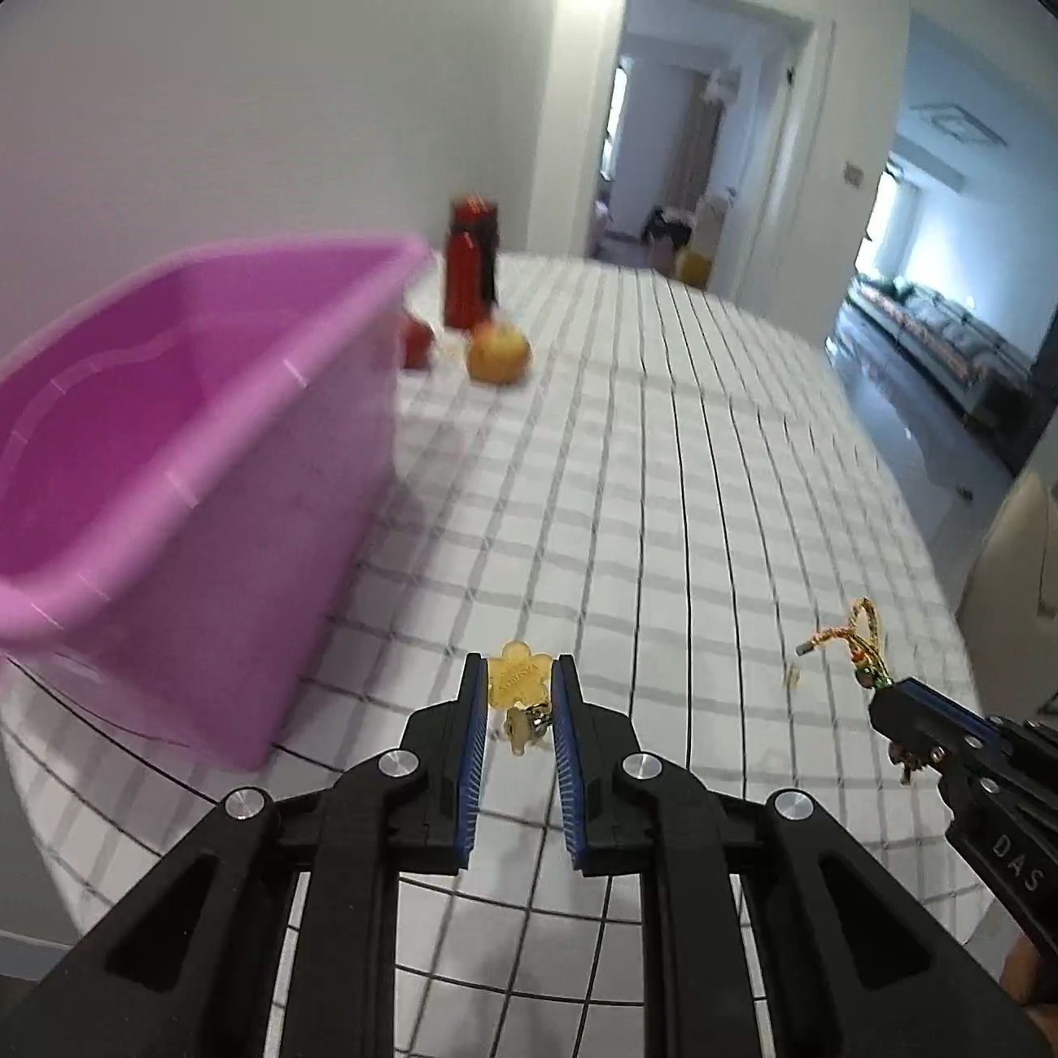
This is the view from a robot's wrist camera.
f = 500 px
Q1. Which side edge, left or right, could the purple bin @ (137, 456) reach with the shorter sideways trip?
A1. left

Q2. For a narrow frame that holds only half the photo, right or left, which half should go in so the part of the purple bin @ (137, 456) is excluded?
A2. right

